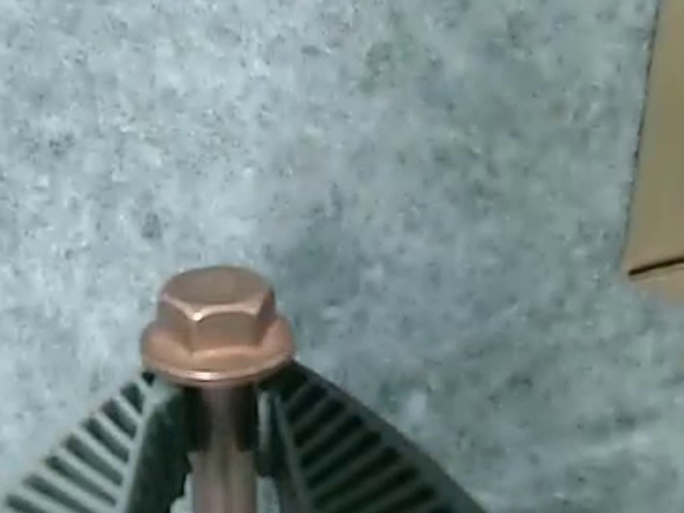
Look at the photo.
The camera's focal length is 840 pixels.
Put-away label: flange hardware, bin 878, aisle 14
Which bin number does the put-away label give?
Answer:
The label gives bin 878.
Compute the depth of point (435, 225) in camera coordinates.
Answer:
The image puts point (435, 225) at a depth of 17.4 centimetres.
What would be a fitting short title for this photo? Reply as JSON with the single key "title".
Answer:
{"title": "Copper-Coloured Hex Bolt in a Ribbed Gripper"}
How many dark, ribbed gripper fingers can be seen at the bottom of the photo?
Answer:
There are two ribbed gripper fingers.
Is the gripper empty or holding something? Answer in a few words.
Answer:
Holding something
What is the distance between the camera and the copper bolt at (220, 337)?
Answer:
The copper bolt at (220, 337) sits 10.6 centimetres from the camera.
